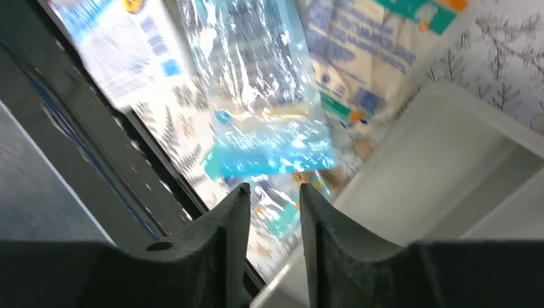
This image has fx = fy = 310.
From this vantage point, how far off is point <163, 253>? A rough figure will do. 0.07 meters, roughly.
From this vantage point, how far off is point <397, 5>? A rough figure will do. 0.18 meters, roughly.
From this vantage point, how far off is point <214, 244>? A rough figure will do. 0.08 meters, roughly.
From this vantage point, how far off is point <81, 23>? A rough figure will do. 0.23 meters, roughly.
From this vantage point, how far off is point <219, 137>? A rough figure will do. 0.25 meters, roughly.
From this vantage point, how far off is point <523, 170>? A rough figure will do. 0.18 meters, roughly.
Camera distance of point <36, 77>? A rough figure will do. Around 0.31 meters.
